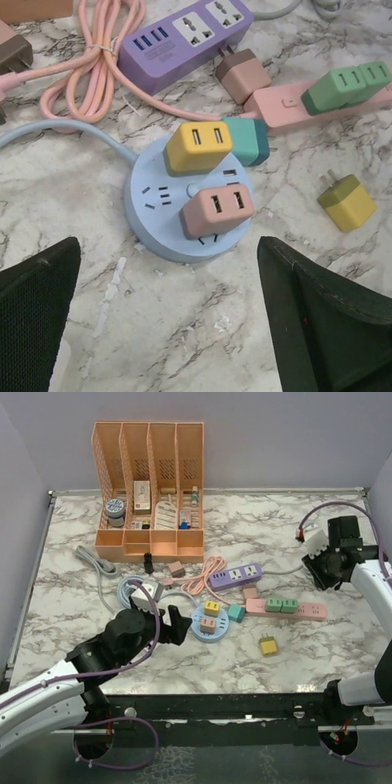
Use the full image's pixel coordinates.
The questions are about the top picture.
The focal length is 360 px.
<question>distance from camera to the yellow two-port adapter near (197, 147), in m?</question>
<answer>about 0.252m</answer>
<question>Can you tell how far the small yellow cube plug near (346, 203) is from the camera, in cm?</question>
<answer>about 34.6cm</answer>
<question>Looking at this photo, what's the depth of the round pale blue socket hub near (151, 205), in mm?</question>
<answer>about 276mm</answer>
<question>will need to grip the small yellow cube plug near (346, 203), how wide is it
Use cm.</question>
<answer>about 4.5cm</answer>
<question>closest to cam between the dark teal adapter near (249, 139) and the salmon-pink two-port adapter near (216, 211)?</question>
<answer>the salmon-pink two-port adapter</answer>
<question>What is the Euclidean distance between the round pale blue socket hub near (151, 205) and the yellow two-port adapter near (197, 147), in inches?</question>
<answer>about 2.3in</answer>
